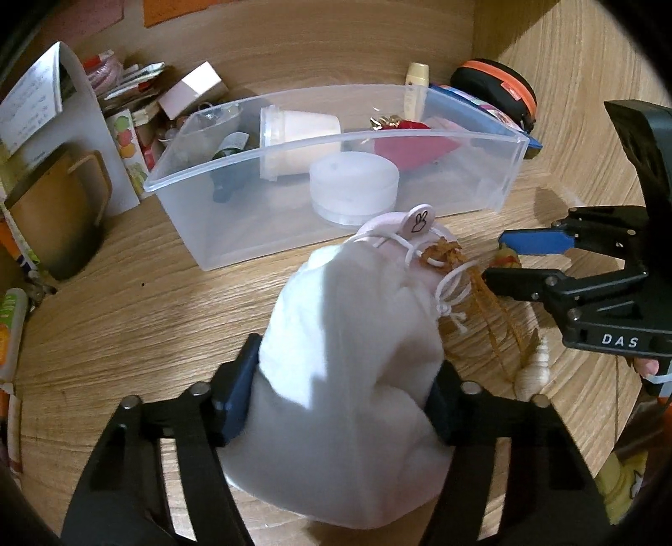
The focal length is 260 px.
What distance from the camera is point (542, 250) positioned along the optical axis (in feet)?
0.46

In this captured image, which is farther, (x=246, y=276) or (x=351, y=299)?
(x=246, y=276)

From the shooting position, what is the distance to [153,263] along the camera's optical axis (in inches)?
6.47

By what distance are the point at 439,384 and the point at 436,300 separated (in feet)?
0.12

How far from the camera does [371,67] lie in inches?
11.92

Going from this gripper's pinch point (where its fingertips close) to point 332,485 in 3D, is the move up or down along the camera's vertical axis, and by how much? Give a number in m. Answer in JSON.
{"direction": "down", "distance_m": 0.023}

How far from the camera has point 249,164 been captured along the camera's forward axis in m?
0.11

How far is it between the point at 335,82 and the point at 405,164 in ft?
0.92

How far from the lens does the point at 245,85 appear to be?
0.881 ft

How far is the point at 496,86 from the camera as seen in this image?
24.4cm

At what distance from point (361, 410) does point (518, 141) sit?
0.20 m

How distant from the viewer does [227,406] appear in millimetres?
67

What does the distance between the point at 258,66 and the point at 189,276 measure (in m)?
0.30

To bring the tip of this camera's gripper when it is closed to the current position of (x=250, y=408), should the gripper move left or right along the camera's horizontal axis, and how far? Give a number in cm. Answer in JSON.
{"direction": "left", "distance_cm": 2.9}

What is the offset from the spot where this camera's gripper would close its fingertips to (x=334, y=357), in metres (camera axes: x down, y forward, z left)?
(-0.009, -0.056, 0.000)

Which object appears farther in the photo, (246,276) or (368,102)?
(368,102)

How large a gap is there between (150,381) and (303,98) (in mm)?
271

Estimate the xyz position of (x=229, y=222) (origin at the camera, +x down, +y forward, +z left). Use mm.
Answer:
(-28, 136, 60)

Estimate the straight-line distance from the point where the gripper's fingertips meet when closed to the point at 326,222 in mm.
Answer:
73

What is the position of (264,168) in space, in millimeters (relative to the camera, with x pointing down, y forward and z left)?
(-51, 116, 35)

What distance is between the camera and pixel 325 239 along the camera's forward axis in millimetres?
173

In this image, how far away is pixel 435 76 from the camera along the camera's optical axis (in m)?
0.33

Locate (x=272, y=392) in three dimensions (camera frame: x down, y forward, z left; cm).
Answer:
(4.0, 7.8, 2.1)

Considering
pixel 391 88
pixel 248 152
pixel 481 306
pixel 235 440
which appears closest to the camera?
pixel 235 440

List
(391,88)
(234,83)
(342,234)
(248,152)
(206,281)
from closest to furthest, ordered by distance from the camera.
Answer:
(248,152) → (206,281) → (342,234) → (391,88) → (234,83)

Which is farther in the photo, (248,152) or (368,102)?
(368,102)

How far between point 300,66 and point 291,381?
1.243ft
